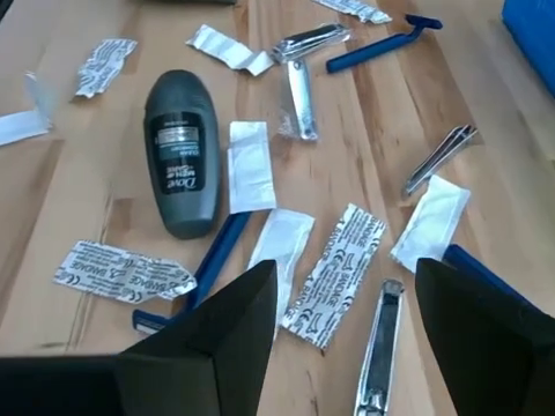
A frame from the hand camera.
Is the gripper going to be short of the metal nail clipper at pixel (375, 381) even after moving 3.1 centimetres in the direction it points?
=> Yes.
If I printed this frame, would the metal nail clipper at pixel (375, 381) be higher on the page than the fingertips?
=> No.
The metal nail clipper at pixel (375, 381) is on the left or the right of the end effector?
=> Confirmed: right.
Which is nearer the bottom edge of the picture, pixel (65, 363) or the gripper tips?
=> Pixel (65, 363) is closer to the bottom edge than the gripper tips.
